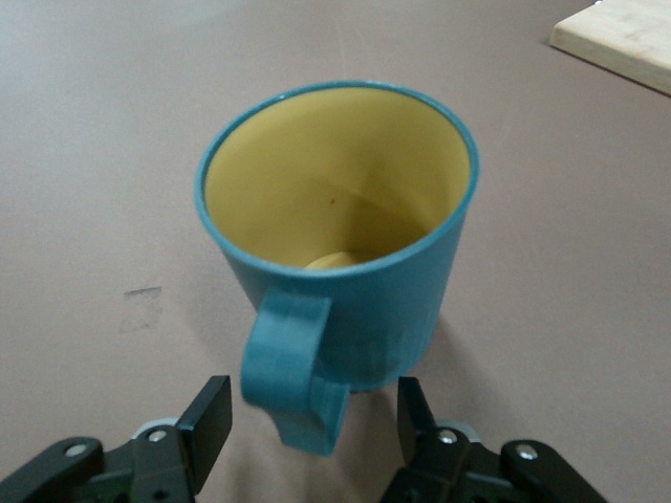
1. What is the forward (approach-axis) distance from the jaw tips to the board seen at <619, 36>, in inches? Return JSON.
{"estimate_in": 6.0}
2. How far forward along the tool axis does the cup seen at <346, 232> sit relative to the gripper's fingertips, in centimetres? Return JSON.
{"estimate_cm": 3.6}
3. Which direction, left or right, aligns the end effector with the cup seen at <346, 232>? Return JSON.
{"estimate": "right"}
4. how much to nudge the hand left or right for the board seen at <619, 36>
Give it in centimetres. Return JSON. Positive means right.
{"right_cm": 21.7}
